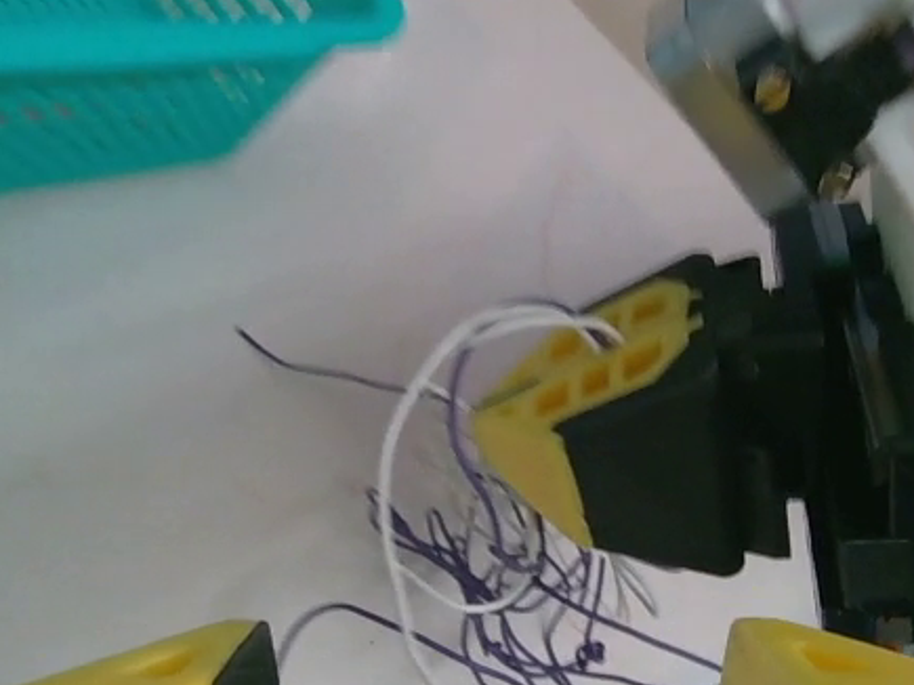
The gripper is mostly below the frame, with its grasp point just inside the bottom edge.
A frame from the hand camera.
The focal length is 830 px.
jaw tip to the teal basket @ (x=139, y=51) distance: 22.2 cm
